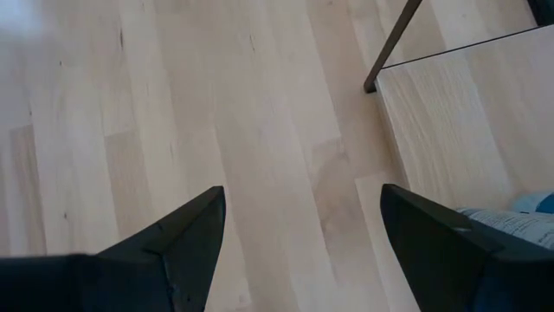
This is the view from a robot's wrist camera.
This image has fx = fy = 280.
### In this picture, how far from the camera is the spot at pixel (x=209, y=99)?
13.4 inches

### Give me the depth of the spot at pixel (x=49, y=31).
14.8 inches

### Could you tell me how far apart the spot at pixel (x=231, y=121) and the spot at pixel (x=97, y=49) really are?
8.2 inches

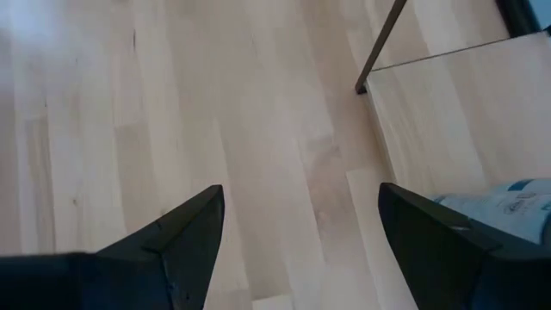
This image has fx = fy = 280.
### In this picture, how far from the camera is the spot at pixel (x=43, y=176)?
14.5 inches

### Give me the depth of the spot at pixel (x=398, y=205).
3.5 inches

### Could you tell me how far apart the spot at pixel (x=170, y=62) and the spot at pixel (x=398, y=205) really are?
14.6 inches

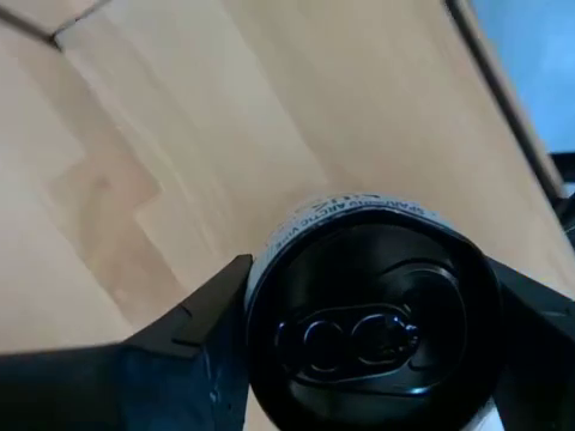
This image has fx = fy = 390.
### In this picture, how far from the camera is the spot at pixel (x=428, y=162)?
8.9 inches

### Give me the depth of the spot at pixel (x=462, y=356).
3.1 inches

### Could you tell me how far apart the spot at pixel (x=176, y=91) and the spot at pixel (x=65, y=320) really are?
7.3 inches

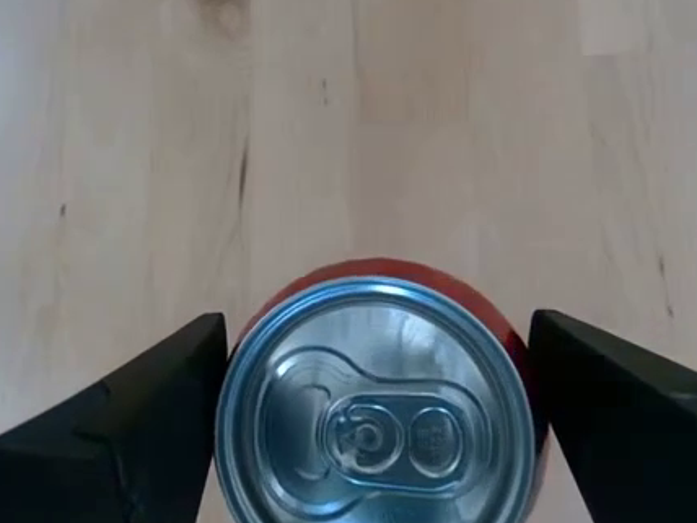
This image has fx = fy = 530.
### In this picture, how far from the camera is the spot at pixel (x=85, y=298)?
8.4 inches

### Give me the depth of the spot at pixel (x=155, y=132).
8.5 inches

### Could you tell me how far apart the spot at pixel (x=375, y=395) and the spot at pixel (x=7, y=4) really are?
10.2 inches

